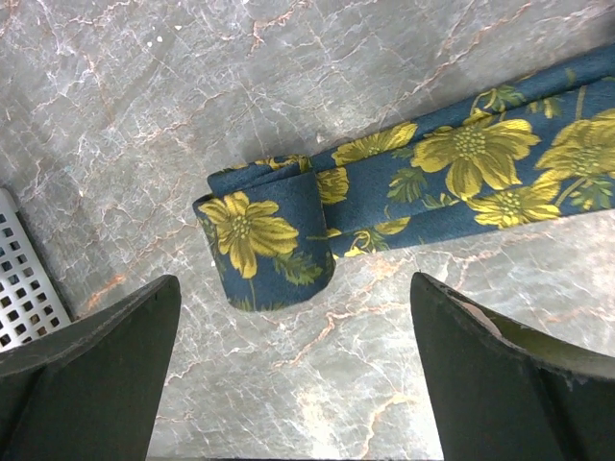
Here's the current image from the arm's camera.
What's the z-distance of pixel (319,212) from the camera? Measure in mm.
176 mm.

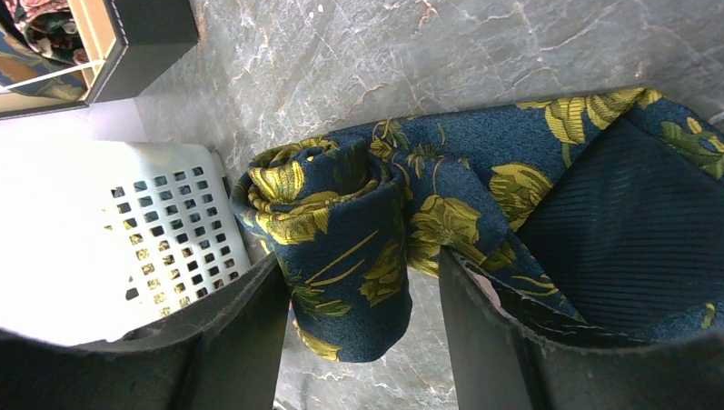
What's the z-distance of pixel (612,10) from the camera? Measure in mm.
87 mm.

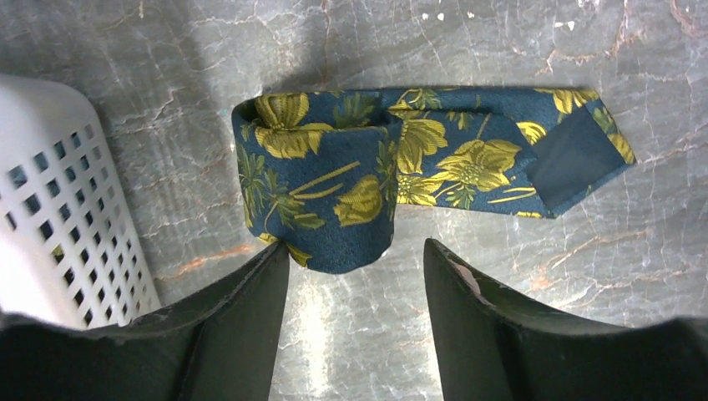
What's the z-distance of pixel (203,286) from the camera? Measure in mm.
233 mm.

